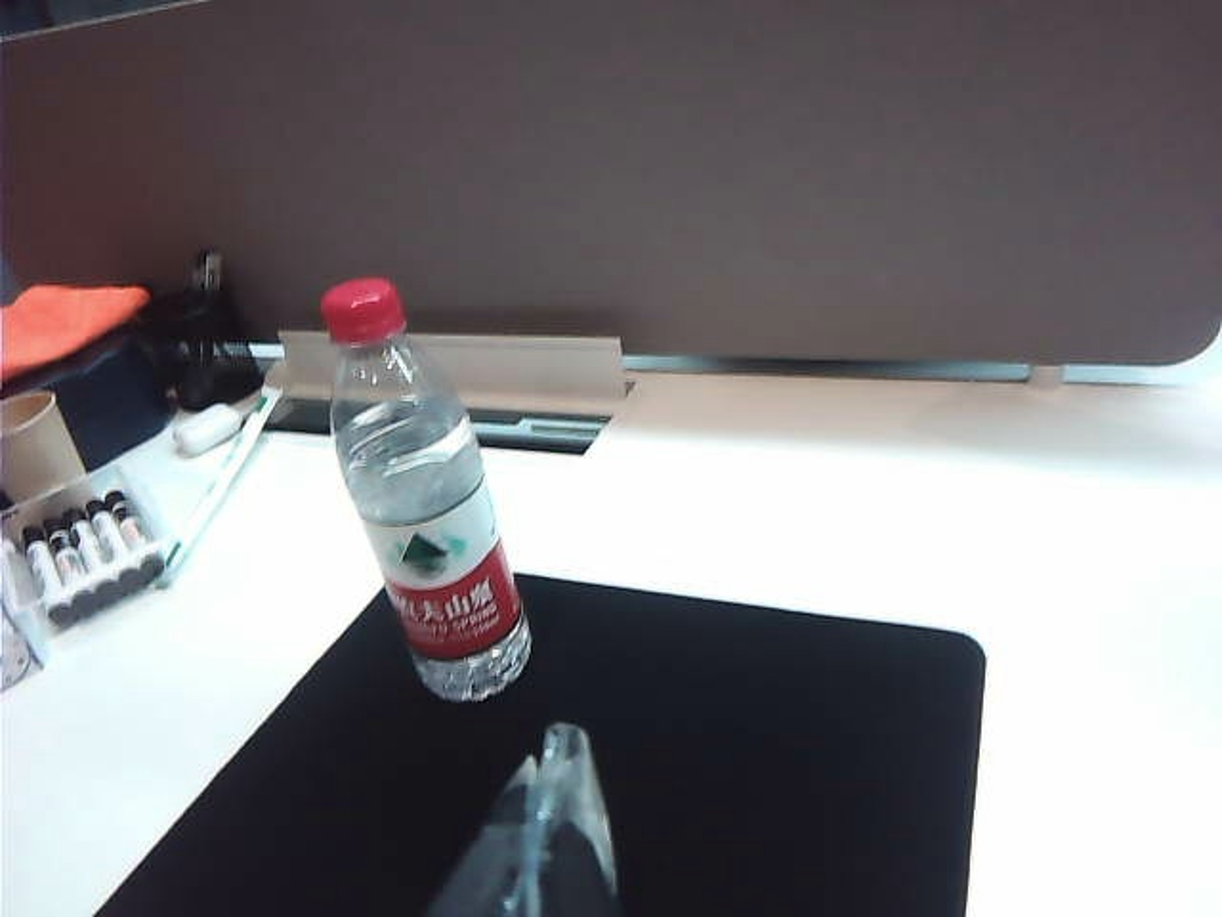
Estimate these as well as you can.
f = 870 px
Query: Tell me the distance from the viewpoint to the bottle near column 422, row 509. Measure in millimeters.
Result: 398 mm.
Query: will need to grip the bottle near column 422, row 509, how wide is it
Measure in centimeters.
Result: 6.1 cm.
